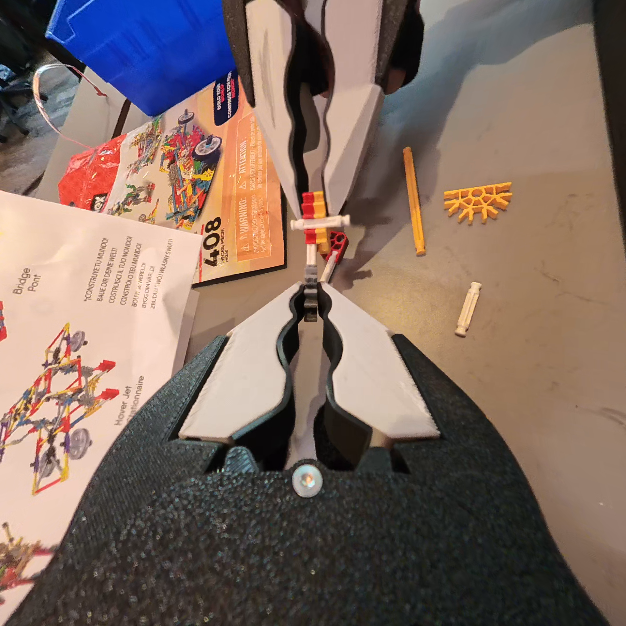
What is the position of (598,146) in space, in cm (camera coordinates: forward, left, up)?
(15.6, -17.0, 9.9)

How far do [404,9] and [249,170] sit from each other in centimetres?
16.2

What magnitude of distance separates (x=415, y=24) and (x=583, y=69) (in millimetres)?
131

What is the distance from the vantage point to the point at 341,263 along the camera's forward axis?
0.652 ft

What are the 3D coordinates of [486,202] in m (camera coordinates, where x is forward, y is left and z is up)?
(0.166, -0.110, 0.070)

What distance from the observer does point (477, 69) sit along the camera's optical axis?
0.644ft

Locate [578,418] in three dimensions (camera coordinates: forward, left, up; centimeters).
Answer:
(13.1, -13.2, -5.2)

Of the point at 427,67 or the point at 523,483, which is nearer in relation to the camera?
the point at 523,483

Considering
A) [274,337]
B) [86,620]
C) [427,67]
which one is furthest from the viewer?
[427,67]

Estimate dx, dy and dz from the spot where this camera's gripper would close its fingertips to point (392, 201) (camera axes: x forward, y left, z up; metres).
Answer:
(0.044, -0.059, 0.068)

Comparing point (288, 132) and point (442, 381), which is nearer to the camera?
point (442, 381)

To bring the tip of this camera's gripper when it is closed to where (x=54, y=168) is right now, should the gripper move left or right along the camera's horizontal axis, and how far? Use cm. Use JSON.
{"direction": "left", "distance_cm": 41.4}

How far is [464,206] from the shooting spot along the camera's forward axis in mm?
173

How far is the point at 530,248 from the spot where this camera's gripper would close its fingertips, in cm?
13.2

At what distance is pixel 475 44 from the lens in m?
0.202

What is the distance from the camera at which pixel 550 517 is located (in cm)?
12.6

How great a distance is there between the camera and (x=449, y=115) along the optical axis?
19.6 centimetres

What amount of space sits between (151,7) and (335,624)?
0.412 meters

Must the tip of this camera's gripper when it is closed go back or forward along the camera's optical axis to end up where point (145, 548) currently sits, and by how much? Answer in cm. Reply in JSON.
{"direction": "back", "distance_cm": 10.9}

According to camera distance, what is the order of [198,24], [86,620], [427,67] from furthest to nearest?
[198,24] > [427,67] > [86,620]

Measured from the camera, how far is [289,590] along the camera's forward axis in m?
0.039

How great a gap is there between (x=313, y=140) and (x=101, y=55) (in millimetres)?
290

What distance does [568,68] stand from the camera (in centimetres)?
17.3

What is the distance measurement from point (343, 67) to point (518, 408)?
18.9cm

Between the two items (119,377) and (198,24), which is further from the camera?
(198,24)

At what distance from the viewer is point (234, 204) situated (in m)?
0.234

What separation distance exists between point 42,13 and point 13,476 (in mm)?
2955
